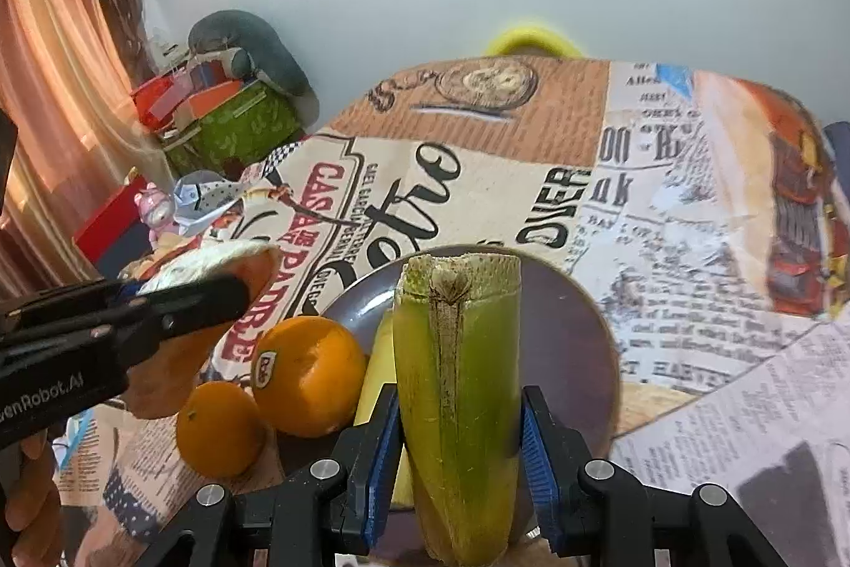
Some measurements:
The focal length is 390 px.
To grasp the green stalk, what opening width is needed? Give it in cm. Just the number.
3.2
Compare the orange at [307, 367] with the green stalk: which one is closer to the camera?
green stalk
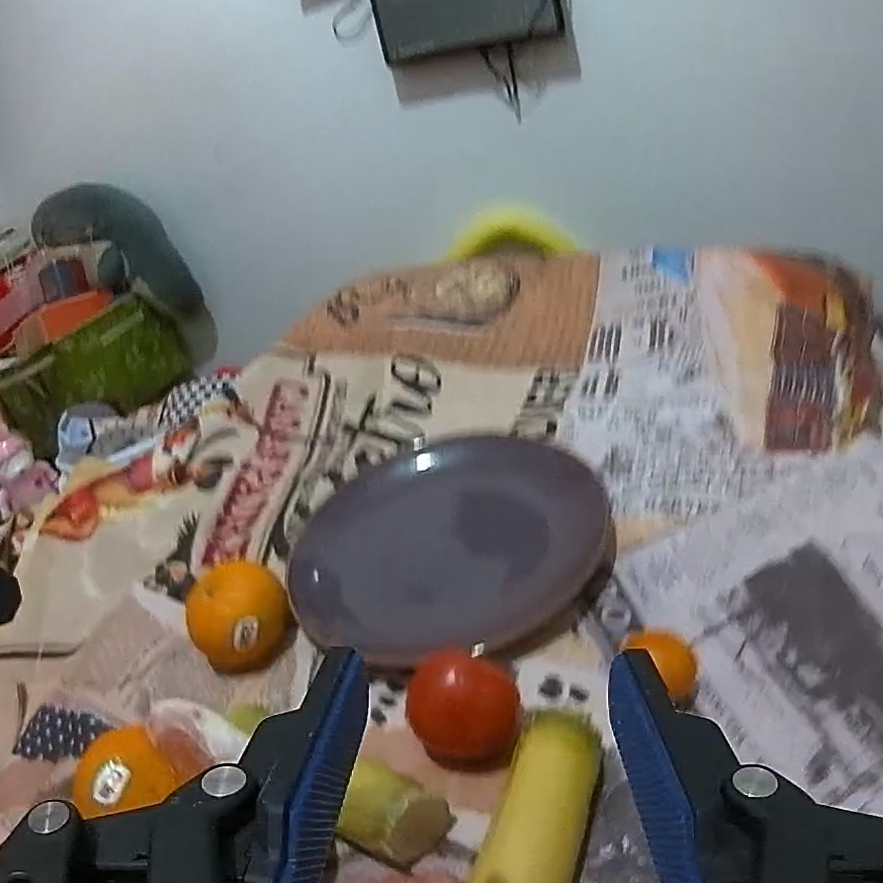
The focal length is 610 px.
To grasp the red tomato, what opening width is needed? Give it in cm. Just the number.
4.7
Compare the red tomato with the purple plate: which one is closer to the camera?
red tomato
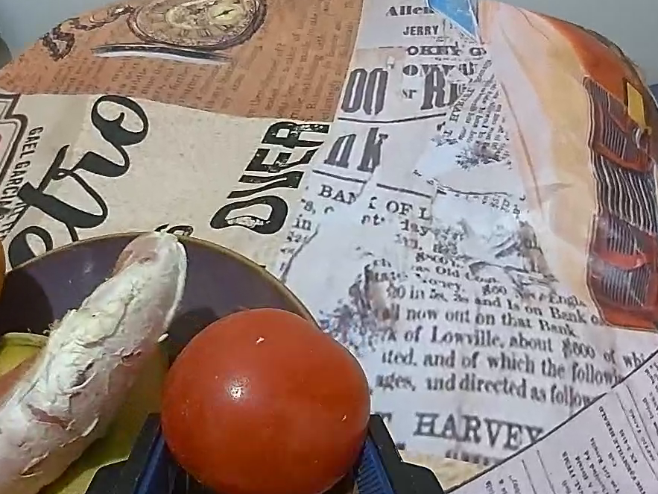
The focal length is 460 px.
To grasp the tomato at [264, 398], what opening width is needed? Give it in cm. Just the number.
4.6
